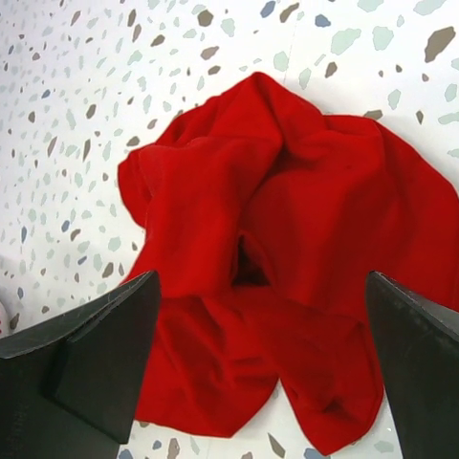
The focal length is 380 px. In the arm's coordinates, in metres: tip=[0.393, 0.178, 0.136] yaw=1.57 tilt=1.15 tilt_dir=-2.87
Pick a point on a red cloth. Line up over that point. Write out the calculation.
Red cloth: at (269, 203)
Spot straight below the gripper: (318, 288)
Gap right in the picture ≈ -0.025 m
Gap up in the picture ≈ 0.047 m
Picture right, in the arm's axes = (cos(yaw), sin(yaw)) = (cos(1.57), sin(1.57)) = (0.001, 1.000)
Picture up, in the arm's axes = (-sin(yaw), cos(yaw)) = (-1.000, 0.001)
Move = gap right * picture right + gap up * picture up = -0.025 * (0.001, 1.000) + 0.047 * (-1.000, 0.001) = (-0.047, -0.025) m
Goal = tip + move = (0.393, 0.178) + (-0.047, -0.025) = (0.346, 0.153) m
Length of the move = sqrt((-0.047)^2 + (-0.025)^2) = 0.053 m
Lined up to begin with (within 0.02 m)? 0.053 >= 0.02, so no
